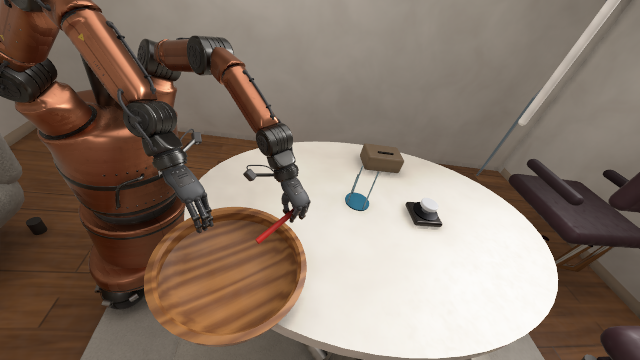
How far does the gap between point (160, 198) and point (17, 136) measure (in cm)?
185.7

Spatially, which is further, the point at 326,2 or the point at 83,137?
the point at 326,2

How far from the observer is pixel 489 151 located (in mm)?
2899

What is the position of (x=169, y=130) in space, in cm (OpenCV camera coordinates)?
(-31.0, -10.2, 55.1)

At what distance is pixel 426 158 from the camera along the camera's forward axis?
288.4cm

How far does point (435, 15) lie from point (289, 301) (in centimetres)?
225.2

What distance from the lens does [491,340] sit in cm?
74.6

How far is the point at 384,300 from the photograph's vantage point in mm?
773

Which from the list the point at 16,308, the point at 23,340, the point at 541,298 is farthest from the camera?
the point at 16,308

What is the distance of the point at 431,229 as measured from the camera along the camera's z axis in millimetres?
1043

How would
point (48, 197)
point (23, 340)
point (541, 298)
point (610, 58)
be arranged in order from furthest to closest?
point (610, 58) → point (48, 197) → point (23, 340) → point (541, 298)

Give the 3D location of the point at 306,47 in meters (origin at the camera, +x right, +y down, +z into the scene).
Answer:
(-0.104, -1.022, 2.068)

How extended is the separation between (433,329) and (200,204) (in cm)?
68.9

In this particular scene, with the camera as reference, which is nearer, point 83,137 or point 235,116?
point 83,137

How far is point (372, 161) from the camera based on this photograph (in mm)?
1231

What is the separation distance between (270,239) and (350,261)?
0.262 m

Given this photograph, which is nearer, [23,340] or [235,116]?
[23,340]

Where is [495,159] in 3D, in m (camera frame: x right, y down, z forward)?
(1.952, -0.228, 2.981)

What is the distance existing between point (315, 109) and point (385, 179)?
53.90 inches

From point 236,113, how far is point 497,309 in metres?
2.232

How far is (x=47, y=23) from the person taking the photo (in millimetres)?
534

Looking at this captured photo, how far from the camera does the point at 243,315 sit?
0.645 m

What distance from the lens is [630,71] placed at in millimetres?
2024
